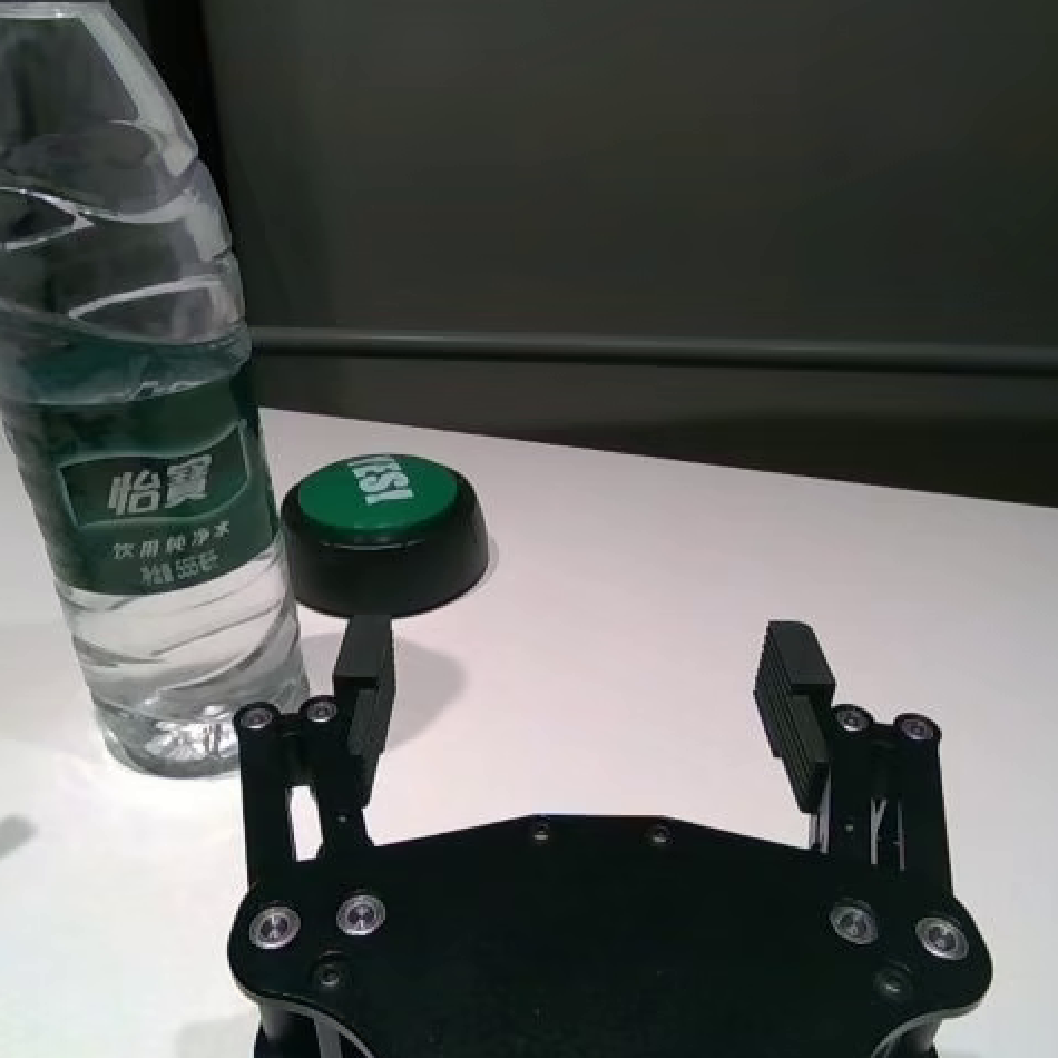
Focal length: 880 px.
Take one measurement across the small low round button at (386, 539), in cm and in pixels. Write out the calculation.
True size ≈ 6.6 cm
Edges: (373, 456), (400, 618)
Size in pixels = √((400 − 373)² + (618 − 456)²) = 164 px
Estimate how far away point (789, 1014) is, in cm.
9.1
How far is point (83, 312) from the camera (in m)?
0.18
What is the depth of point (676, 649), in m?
0.31
